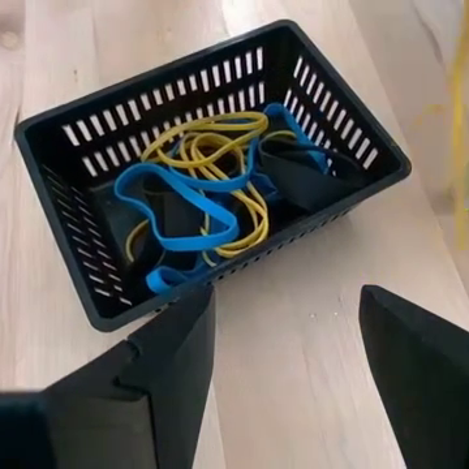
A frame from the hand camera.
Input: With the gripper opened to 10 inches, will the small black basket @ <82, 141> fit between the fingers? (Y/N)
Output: Y
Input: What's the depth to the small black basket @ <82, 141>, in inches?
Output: 8.7 inches
